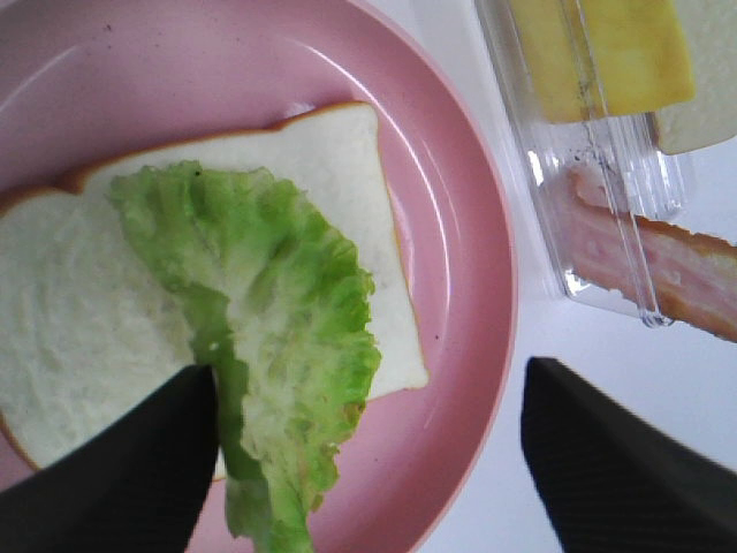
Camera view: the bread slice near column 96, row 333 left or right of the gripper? The lateral correction needed for the bread slice near column 96, row 333 is to the left.
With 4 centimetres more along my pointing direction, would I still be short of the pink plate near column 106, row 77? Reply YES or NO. YES.
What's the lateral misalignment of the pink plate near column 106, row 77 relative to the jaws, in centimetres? The lateral shift required before the jaws line up with the pink plate near column 106, row 77 is 7.4 centimetres left.
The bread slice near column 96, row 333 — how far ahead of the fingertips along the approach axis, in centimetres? The forward offset of the bread slice near column 96, row 333 from the gripper's fingertips along the approach axis is 3.3 centimetres.
